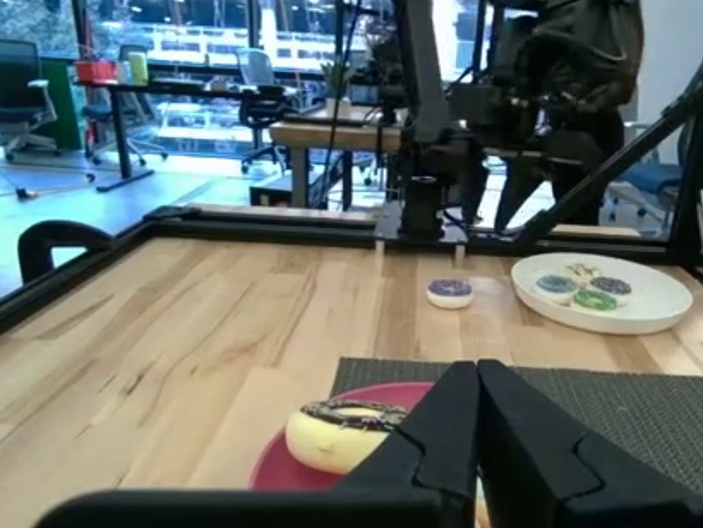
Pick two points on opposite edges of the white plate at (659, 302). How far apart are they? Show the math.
True span ≈ 18.5 cm
Edge pixels: (513, 280), (687, 309)
Apparent span = sqrt((687 - 513)^2 + (309 - 280)^2) = 176 px
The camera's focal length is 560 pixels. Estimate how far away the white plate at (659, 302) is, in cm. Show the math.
Depth = focal length * true span / apparent span = 560 * 18.5 / 176 = 58.9 cm
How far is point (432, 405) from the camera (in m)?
0.083
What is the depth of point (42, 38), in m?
3.902
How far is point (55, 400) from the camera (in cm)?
39.3
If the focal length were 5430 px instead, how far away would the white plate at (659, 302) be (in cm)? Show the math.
Depth = focal length * true span / apparent span = 5430 * 18.5 / 176 = 570.8 cm
